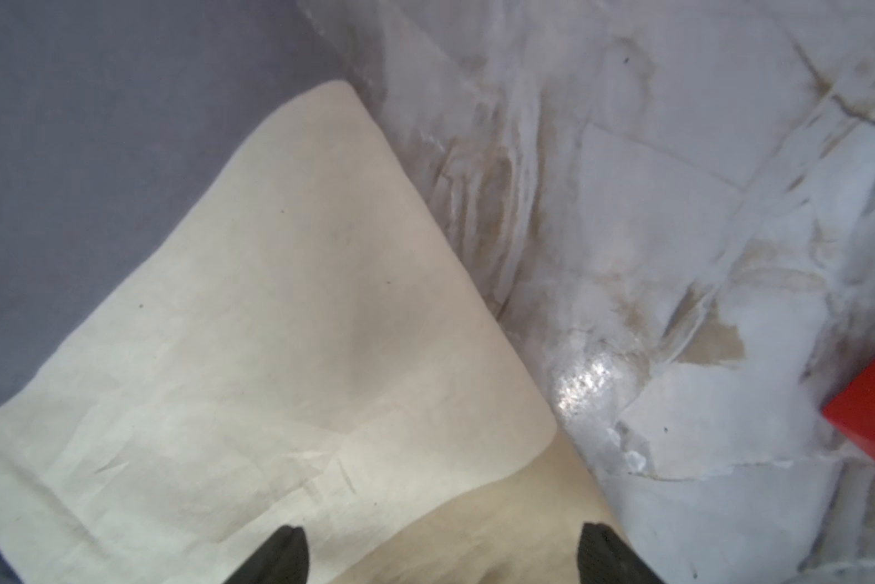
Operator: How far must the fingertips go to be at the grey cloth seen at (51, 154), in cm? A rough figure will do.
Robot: 16
